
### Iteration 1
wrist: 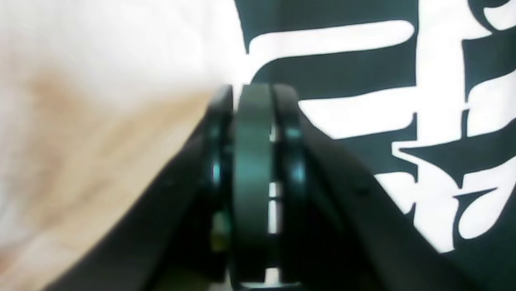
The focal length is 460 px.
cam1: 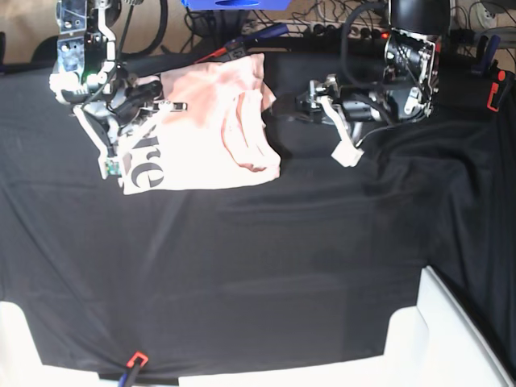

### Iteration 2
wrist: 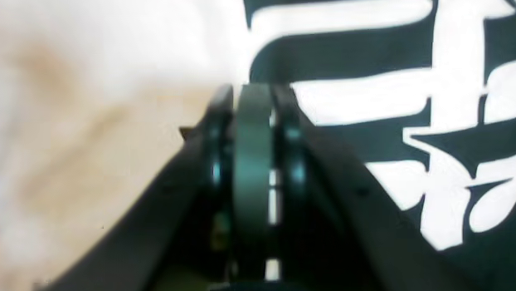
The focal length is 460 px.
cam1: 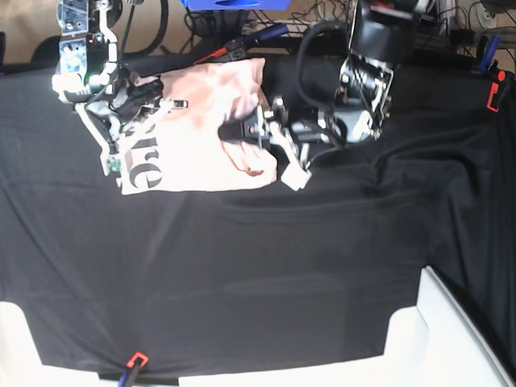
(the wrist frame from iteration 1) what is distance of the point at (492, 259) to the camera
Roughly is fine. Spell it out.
Eight inches.
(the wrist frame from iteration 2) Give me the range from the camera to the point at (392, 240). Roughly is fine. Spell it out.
Three inches.
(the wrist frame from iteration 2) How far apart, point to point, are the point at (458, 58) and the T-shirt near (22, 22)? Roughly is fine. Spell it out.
Six inches.
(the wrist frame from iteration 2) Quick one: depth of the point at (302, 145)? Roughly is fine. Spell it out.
Four inches.
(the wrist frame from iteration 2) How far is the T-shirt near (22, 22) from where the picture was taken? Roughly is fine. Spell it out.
Seven inches.
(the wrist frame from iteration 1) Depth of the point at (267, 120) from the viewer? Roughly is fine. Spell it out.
Four inches.
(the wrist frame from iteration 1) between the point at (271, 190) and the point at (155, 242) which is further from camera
The point at (271, 190).
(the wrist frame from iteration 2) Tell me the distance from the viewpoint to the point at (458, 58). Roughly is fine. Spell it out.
Seven inches.
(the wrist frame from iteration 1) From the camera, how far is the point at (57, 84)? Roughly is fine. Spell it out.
Seven inches.
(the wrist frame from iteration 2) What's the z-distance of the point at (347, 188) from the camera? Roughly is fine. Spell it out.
Three inches.
